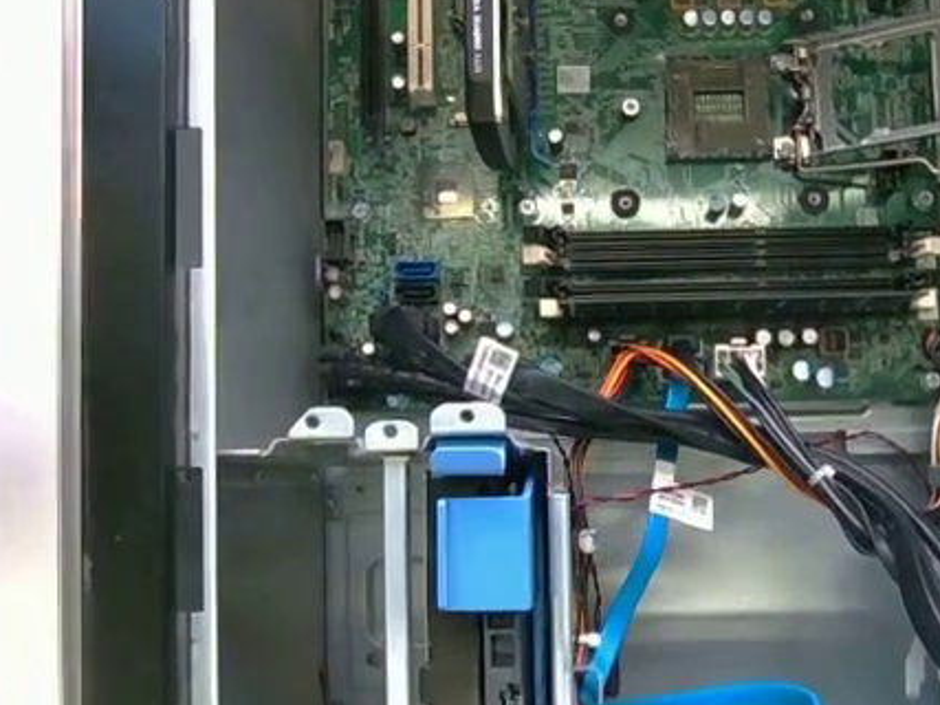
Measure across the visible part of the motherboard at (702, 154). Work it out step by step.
Actual size ~ 23.5 cm
Opposite edges: (326, 154), (927, 154)
Apparent size = 927 - 326 = 601 px
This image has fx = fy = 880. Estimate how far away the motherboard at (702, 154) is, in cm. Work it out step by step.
Depth = focal length * actual size / apparent size = 880 * 23.5 / 601 = 34.4 cm
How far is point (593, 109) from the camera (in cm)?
34.9
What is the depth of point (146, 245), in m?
0.188
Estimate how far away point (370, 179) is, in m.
0.347
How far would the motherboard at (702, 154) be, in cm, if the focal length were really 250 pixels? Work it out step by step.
Depth = focal length * actual size / apparent size = 250 * 23.5 / 601 = 9.8 cm
